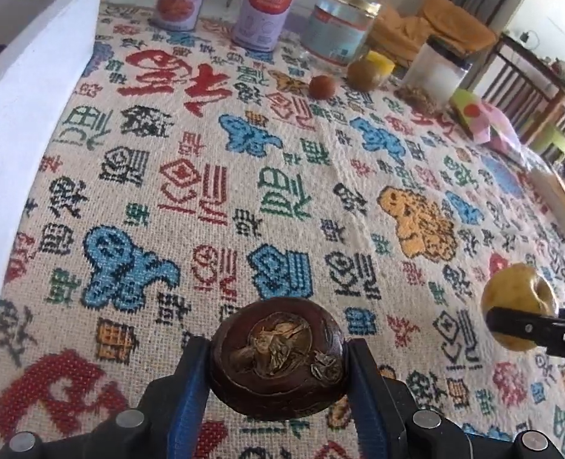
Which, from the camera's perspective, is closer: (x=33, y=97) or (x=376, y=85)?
(x=33, y=97)

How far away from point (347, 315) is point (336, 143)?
199mm

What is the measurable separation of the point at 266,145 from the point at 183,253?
14.6 centimetres

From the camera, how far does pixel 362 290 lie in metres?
0.258

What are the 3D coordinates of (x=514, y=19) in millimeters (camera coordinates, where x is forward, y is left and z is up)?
(1860, -1551, 1433)

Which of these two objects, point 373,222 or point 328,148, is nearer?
point 373,222

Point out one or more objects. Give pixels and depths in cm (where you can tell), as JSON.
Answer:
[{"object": "dark brown round fruit", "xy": [277, 375], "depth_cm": 9.7}, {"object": "patterned tablecloth", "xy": [280, 189], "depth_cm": 29.8}, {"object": "apple", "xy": [518, 296], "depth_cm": 24.0}, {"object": "glass jar", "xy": [342, 30]}]

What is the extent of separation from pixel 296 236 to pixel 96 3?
29.6cm

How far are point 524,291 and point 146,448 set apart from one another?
274 mm

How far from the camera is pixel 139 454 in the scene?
6.3 centimetres

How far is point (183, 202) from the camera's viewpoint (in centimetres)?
25.2

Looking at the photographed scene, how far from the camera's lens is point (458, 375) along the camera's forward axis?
239 millimetres

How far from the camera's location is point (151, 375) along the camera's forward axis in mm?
169

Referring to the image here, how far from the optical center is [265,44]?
1.531ft

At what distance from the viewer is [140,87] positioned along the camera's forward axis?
324mm

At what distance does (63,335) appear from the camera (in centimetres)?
16.3

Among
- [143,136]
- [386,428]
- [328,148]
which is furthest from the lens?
[328,148]

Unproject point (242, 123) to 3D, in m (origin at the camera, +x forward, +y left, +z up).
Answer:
(0.340, 0.037, 0.099)
